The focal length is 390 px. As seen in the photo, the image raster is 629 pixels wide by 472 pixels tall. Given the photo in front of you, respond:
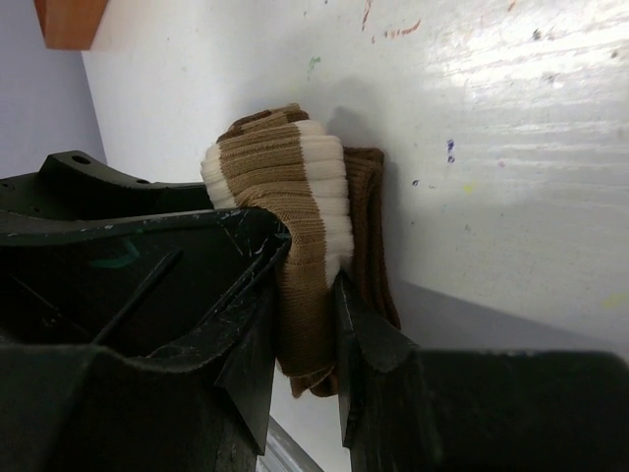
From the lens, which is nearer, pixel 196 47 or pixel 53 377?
pixel 53 377

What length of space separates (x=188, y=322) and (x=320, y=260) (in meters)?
0.047

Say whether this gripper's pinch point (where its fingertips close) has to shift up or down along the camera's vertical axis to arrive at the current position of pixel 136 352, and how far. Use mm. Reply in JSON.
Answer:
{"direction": "down", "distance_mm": 21}

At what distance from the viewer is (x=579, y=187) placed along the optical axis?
77 millimetres

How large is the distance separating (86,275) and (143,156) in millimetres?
267

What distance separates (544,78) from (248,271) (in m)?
0.090

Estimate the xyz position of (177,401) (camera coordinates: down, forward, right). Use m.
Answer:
(0.022, 0.050, -0.019)

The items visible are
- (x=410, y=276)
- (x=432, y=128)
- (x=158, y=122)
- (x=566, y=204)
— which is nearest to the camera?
(x=566, y=204)

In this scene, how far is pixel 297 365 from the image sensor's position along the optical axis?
126 mm

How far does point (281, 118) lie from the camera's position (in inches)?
4.95

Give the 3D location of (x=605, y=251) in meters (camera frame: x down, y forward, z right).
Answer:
(0.003, 0.076, 0.056)

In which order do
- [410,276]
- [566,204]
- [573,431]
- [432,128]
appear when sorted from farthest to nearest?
[410,276] > [432,128] > [566,204] > [573,431]

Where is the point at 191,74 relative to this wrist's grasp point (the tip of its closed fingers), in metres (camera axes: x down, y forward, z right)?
(-0.109, 0.067, -0.069)

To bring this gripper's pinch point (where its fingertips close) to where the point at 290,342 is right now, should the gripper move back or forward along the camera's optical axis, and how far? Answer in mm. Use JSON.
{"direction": "back", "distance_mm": 24}

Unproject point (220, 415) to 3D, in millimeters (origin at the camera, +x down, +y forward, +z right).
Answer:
(30, 64, -17)

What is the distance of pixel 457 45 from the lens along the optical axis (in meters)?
0.090

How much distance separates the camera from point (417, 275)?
119mm

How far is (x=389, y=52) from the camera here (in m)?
0.105

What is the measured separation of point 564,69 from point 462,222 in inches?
1.61

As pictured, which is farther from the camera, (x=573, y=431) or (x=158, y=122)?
(x=158, y=122)

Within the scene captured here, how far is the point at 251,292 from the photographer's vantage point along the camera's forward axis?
0.117 meters

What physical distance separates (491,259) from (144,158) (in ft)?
1.109

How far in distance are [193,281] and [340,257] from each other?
0.046 m

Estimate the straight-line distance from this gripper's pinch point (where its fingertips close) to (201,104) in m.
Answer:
0.128

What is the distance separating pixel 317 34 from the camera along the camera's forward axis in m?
0.126

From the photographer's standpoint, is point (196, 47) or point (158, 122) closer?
point (196, 47)

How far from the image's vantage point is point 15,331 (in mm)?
121
